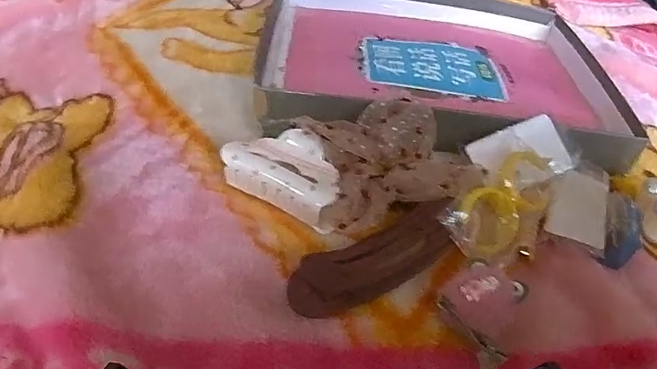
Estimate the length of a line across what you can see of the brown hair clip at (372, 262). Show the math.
Physical size: about 3.2 cm
Edge pixels: (361, 240), (388, 293)
Size in pixels = sqrt((388 - 361)^2 + (293 - 240)^2) = 59 px
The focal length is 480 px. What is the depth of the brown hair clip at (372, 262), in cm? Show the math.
Distance = focal length * physical size / size in pixels = 480 * 3.2 / 59 = 26.0 cm
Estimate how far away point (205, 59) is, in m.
0.372
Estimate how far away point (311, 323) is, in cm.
22.8
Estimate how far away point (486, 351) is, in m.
0.217
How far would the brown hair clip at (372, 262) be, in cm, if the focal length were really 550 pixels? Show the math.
Distance = focal length * physical size / size in pixels = 550 * 3.2 / 59 = 29.8 cm
